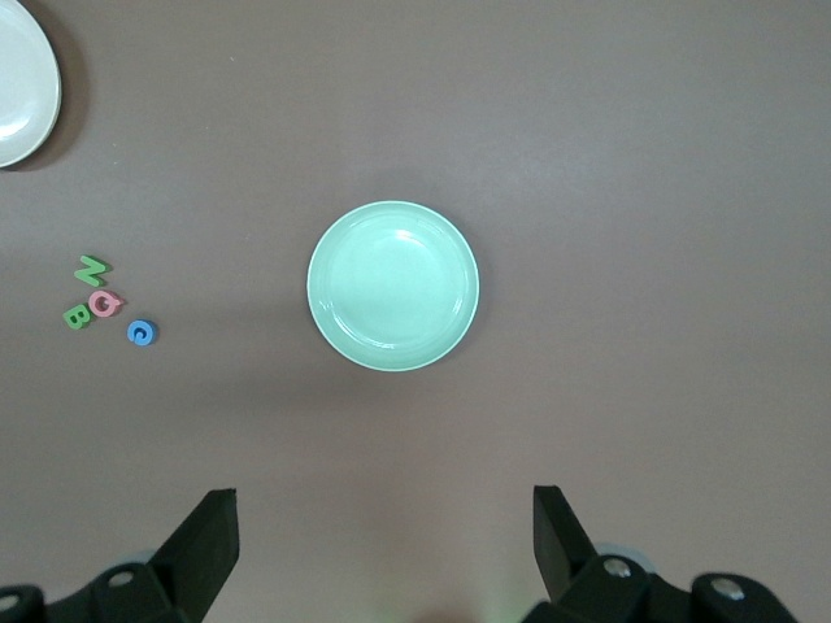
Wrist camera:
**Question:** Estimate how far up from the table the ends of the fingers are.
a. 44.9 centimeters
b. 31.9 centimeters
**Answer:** a

